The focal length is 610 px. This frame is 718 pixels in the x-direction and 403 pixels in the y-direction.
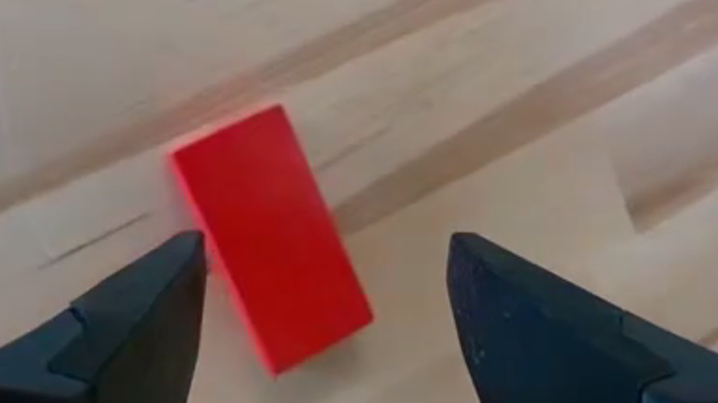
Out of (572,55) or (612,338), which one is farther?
(572,55)

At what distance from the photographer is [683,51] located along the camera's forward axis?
0.210 m

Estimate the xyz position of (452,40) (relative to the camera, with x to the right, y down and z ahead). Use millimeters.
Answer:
(27, -47, 178)

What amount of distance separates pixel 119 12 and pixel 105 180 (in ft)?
0.139

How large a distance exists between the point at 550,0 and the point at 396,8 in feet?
0.170

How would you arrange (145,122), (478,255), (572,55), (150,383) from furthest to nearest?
(572,55) > (145,122) > (478,255) > (150,383)

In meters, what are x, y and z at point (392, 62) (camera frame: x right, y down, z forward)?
(0.009, -0.039, 0.171)

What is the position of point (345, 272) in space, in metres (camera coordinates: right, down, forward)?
(-0.004, 0.018, 0.154)

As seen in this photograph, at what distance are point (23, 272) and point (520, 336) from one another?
11.3 centimetres

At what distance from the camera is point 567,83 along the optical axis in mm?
193

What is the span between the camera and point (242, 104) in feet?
0.510

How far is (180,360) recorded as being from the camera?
8.6 cm

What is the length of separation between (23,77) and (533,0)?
14.6cm

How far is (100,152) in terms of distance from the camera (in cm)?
14.2

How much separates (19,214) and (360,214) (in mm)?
87

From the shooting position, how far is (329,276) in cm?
15.2

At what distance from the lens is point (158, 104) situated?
0.147m

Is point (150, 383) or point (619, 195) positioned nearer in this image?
point (150, 383)

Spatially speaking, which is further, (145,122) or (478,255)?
(145,122)

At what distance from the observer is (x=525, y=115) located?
18.8 cm

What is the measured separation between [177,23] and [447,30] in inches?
3.04

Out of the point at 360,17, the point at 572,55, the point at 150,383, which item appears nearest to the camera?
the point at 150,383

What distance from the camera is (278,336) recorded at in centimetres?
14.8
